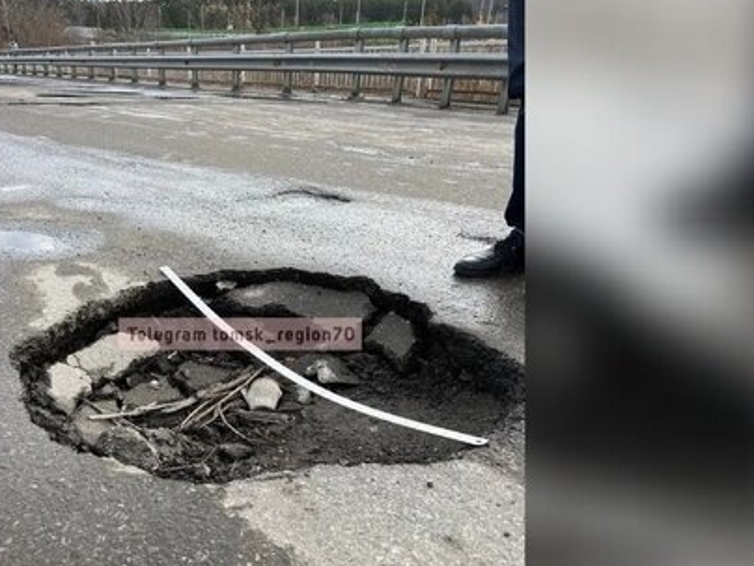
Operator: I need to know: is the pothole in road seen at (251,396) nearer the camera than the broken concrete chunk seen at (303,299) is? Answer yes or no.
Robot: yes
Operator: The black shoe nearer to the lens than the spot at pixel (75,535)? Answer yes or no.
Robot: no
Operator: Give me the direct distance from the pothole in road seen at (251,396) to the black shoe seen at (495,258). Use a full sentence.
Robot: The distance from the pothole in road seen at (251,396) to the black shoe seen at (495,258) is 90 cm.
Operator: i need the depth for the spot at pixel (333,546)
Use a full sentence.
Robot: The estimated depth of the spot at pixel (333,546) from the camera is 165 cm.
